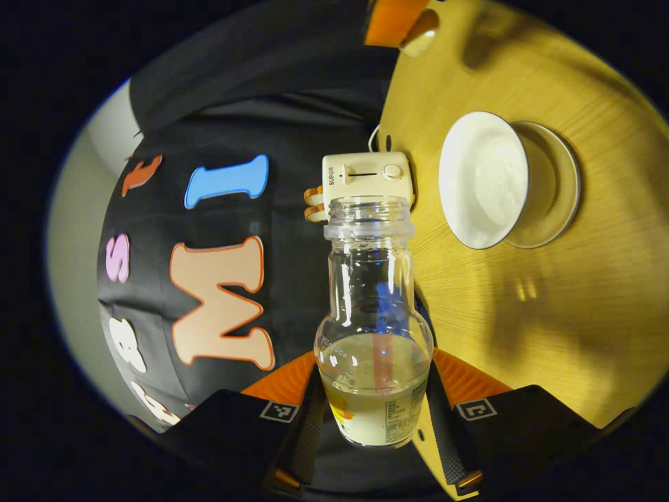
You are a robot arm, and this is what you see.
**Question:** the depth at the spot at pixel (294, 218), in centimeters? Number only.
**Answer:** 53.5

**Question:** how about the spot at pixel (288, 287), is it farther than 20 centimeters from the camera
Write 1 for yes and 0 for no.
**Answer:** 1

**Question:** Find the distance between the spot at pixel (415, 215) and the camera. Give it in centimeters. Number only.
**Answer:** 37.2

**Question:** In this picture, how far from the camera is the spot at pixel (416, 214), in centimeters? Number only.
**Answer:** 36.7

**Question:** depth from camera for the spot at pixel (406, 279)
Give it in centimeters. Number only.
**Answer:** 9.3

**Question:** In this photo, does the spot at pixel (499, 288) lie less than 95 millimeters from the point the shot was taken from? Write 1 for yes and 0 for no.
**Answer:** 0

